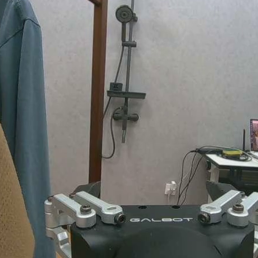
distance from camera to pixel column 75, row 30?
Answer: 1.73 meters.
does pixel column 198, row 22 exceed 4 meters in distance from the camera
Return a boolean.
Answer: False
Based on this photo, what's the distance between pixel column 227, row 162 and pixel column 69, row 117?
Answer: 1.18 meters.
